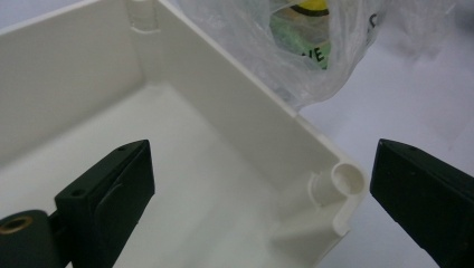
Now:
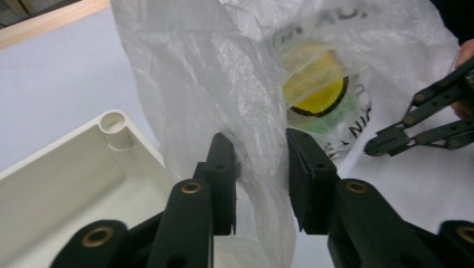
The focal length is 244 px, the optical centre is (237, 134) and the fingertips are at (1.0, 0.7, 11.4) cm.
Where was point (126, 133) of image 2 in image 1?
[152, 8]
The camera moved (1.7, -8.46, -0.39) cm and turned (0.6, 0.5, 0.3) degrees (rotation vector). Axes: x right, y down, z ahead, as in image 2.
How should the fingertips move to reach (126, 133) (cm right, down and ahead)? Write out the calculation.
Same point in image 1: (152, 8)
Lens distortion: small
Without the rotation = (152, 8) rotated by (-0.6, -0.5, -0.3) degrees = (149, 11)
Parallax in y = 11 − 133 = -122 px
Pixels from centre = 11 − 134 = -123 px
Depth = (focal length × move down − pixels from centre × move ahead) ÷ parallax = (244 × (-8.46) − (-123) × (-0.39)) ÷ (-122) = (-2064.24 − 47.97) ÷ (-122) = -2112.21 ÷ (-122) = 17.3 cm
Right of the camera = (x − centre x) × depth ÷ focal length = (126 − 237) × 17.3 ÷ 244 = -7.9 cm
Down from the camera = (y − centre y) × depth ÷ focal length = (133 − 134) × 17.3 ÷ 244 = -0.1 cm
From the fingertips = (right, down, depth) − fingertips = (-7.9, -0.1, 17.3) − (1.0, 0.7, 11.4) = (-8.9, -0.8, 5.9) cm
If I closed now, would that point be between the fingertips? no
